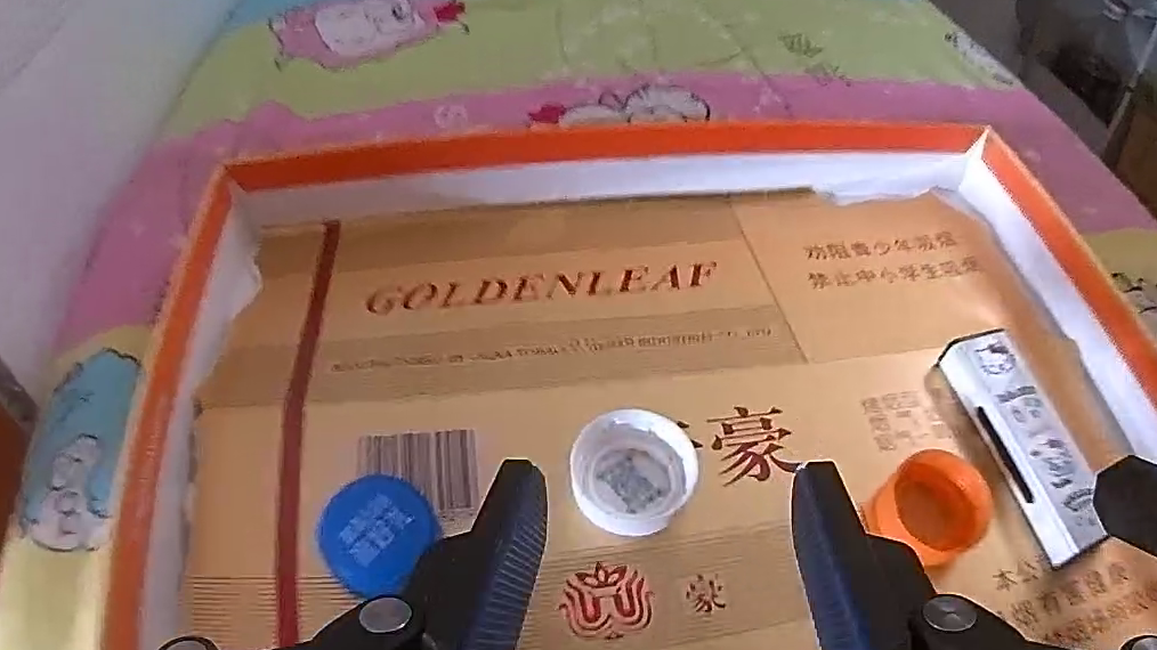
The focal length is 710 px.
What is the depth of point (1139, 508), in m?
0.12
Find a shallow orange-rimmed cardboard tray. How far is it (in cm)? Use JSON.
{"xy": [423, 310], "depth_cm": 21.0}
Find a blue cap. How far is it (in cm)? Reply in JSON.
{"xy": [379, 521], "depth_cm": 14.4}
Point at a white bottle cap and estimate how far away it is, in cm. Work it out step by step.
Pixel: (632, 460)
Opposite edges: (634, 409), (634, 536)
Size in pixels = 536 - 409 = 127 px
Actual size ≈ 3.2 cm
Depth = focal length * actual size / size in pixels = 710 * 3.2 / 127 = 17.9 cm
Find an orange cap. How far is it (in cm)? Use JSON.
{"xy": [930, 505], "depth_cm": 17.5}
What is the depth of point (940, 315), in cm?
23.5
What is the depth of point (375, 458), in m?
0.17
